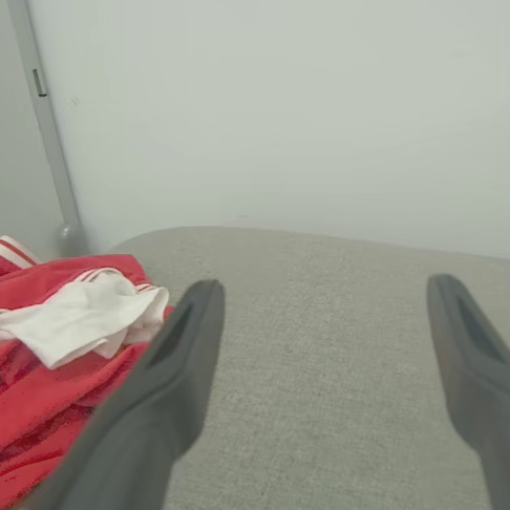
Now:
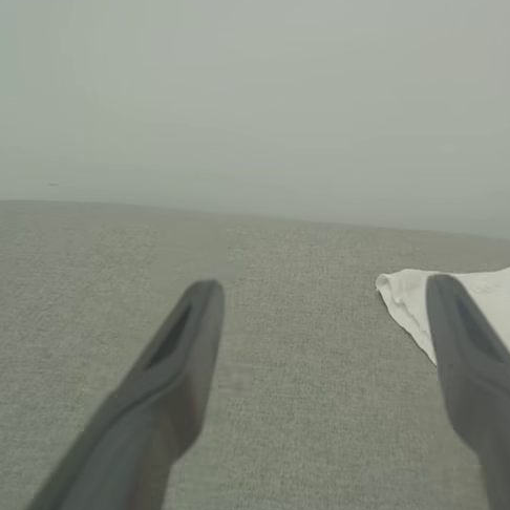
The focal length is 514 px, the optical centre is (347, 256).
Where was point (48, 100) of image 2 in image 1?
[249, 144]
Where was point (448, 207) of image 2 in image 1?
out of view
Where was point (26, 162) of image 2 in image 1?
[224, 196]
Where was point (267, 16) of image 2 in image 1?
[447, 70]
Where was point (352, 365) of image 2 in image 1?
out of view
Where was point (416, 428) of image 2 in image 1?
out of view
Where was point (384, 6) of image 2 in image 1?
out of view
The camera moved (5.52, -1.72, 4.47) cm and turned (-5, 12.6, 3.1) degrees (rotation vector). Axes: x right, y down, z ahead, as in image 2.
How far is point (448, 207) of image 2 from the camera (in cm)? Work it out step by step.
In image 1: out of view, so can't triangulate
Depth by eye ≈ 62.0 cm
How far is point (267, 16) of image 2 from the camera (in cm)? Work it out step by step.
In image 1: (447, 70)
Lens distortion: small
Corrected for the turn = (447, 70) rotated by (5, -12.6, -3.1) degrees = (323, 19)
Shift in x = 323 - 267 = 56 px
Pixels from centre = 323 - 347 = -24 px
Depth = (focal length × move right - pixels from centre × move ahead) / shift = (514 × 5.52 - (-24) × 4.47) / 56 = (2837.28 - (-107.28)) / 56 = 2944.56 / 56 = 52.6 cm
